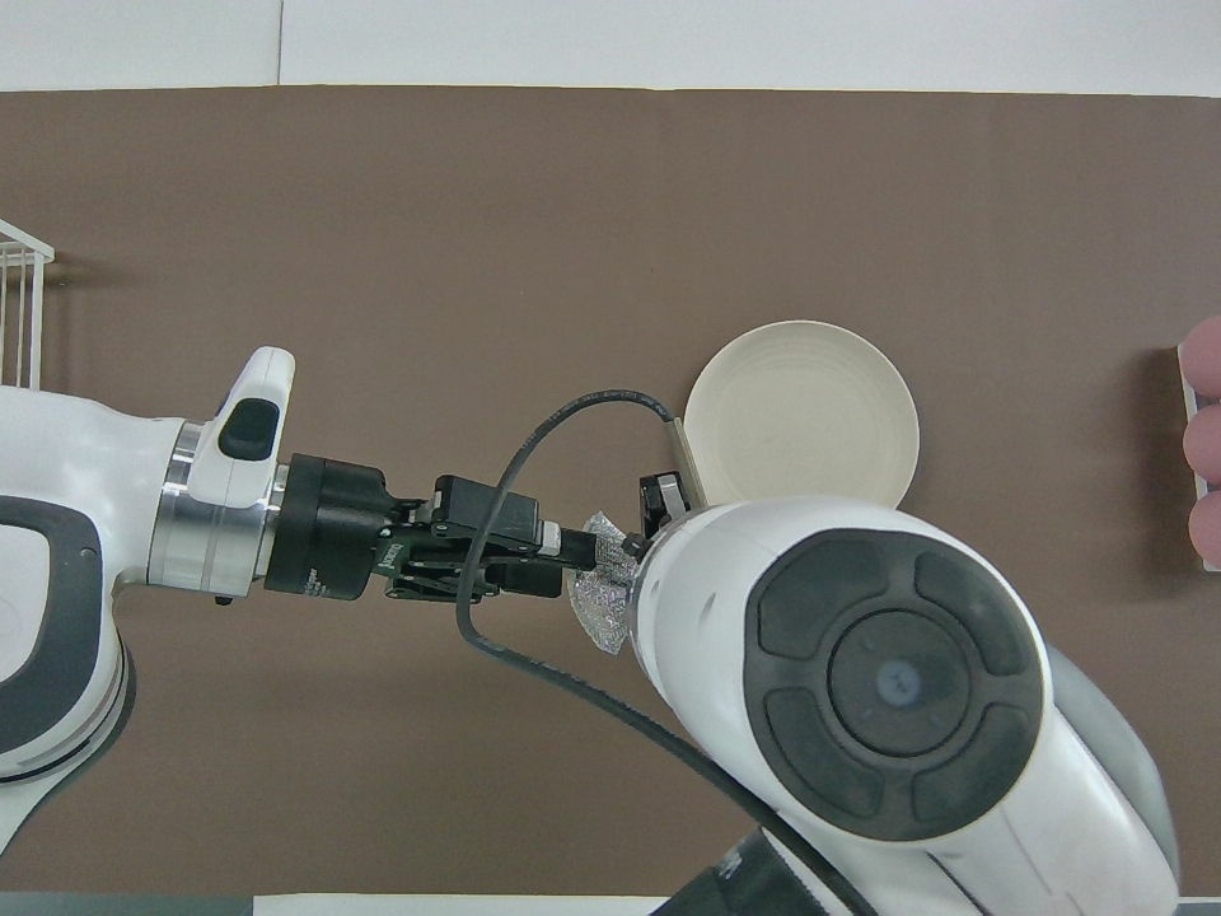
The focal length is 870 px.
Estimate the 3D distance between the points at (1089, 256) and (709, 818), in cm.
67.0
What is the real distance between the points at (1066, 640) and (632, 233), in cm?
58.3
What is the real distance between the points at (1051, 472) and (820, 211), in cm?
34.5
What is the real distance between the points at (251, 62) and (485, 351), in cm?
39.6
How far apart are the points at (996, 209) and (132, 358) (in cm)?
88.5
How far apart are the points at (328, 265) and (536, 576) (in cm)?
50.3
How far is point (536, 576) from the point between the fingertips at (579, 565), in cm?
3.1
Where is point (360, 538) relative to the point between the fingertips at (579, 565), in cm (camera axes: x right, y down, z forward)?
-10.7, -2.3, -7.8
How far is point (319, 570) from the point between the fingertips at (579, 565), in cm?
15.1
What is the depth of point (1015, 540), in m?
0.846
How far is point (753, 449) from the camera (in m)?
0.851
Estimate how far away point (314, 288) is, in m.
0.879
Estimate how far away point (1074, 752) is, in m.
0.223
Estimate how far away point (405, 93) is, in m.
0.894
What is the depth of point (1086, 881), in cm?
22.1
